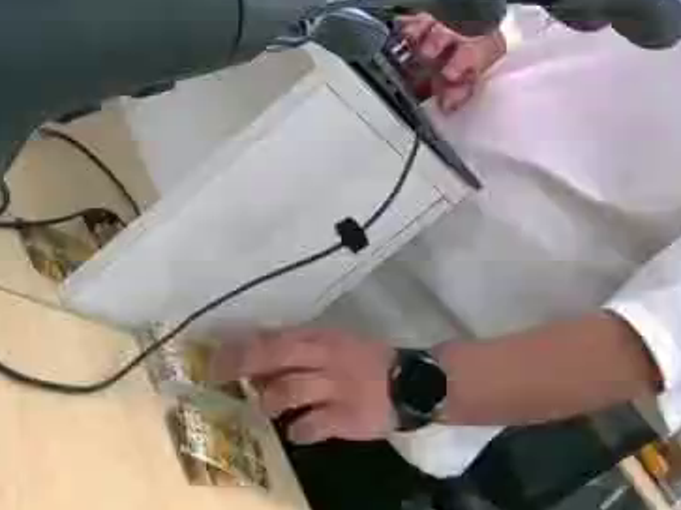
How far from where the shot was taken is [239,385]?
70.0cm

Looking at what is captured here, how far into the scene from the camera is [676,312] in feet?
2.00

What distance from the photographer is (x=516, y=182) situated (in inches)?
30.02

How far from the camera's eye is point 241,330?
0.70 metres

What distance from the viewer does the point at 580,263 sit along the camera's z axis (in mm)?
734

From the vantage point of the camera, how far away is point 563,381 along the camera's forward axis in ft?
2.06

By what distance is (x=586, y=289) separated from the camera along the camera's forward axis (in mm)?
736
